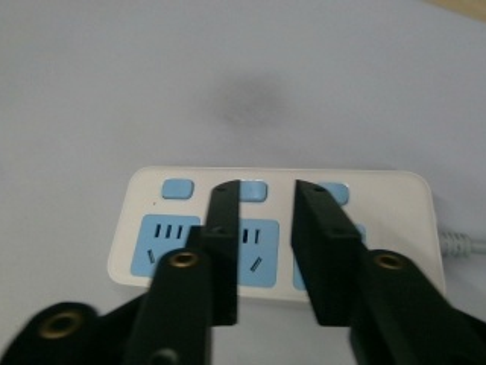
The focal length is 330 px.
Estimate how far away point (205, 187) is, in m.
0.187
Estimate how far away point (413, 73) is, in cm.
22.8
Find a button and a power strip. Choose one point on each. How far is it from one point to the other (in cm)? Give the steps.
Button: at (176, 186), depth ≈ 18.9 cm
Power strip: at (385, 199), depth ≈ 16.6 cm
Gap in the image plane ≈ 10.9 cm
Depth gap = 18.9 − 16.6 = 2.3 cm
Straight-line distance = √(gap in the image plane² + depth gap²) = √(10.9² + 2.3²) = 11.1 cm
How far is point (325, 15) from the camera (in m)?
0.268
